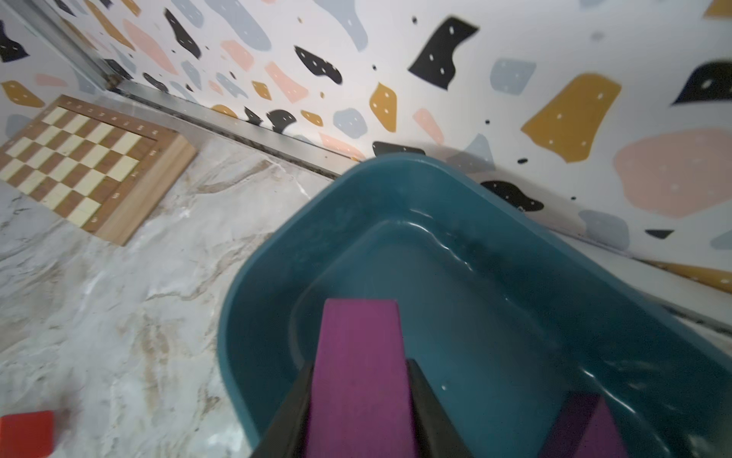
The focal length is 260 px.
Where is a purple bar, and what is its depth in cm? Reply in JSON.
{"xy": [359, 423], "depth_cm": 6.9}
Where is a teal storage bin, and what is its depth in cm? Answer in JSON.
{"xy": [524, 326], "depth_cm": 16.9}
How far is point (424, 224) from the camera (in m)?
0.206
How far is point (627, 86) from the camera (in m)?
0.124
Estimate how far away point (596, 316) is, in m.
0.134
